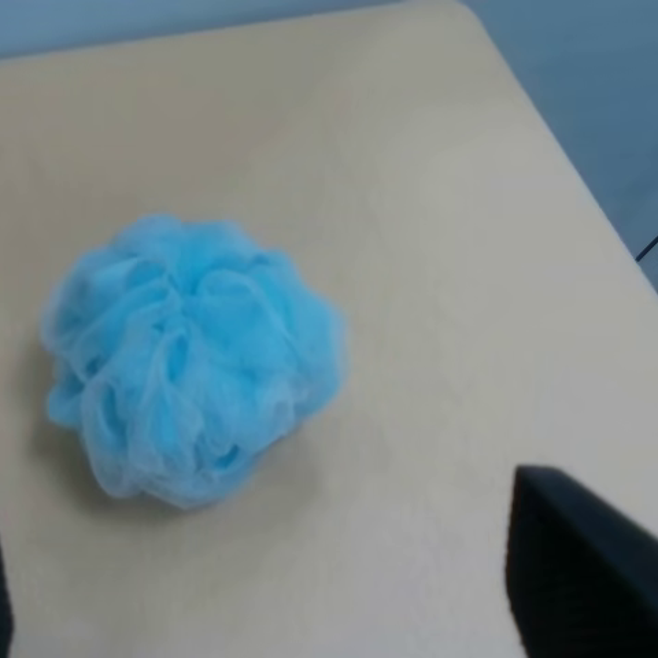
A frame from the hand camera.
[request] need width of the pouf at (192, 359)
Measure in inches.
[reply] 4.9 inches
